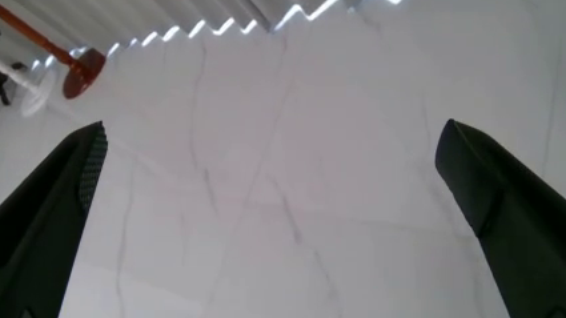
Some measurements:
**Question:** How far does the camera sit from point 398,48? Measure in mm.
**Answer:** 1391mm

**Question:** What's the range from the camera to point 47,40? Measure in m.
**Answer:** 2.411m

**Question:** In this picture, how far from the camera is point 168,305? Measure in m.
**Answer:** 1.373m

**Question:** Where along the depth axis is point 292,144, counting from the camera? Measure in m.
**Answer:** 1.436m

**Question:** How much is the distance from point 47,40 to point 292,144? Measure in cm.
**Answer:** 184.2cm

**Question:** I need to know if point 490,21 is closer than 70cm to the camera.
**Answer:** No

